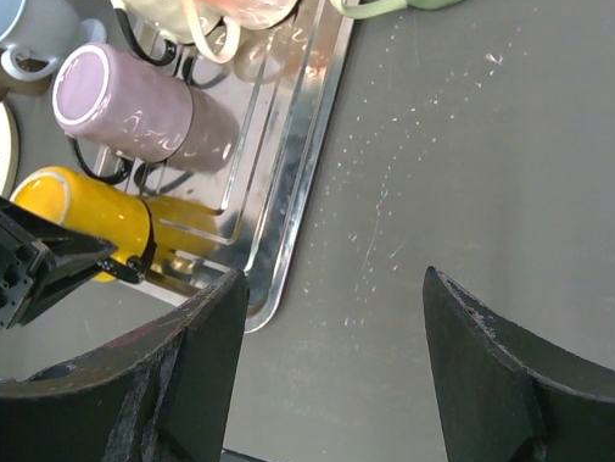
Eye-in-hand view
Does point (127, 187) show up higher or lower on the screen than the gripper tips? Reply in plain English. Point (127, 187) is higher in the 2D image.
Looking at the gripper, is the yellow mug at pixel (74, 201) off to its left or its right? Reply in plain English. Compared with the jaws, the yellow mug at pixel (74, 201) is off to the left.
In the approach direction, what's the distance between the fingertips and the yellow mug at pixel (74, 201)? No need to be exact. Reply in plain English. Moving straight along its axis, the tool tip reaches the level of the yellow mug at pixel (74, 201) after 17 centimeters.
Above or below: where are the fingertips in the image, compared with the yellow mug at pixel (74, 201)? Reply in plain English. In the image, the fingertips are below the yellow mug at pixel (74, 201).
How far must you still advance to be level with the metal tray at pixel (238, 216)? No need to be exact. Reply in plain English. In the pointing direction, the distance still to close between the jaws and the metal tray at pixel (238, 216) is 18 centimeters.
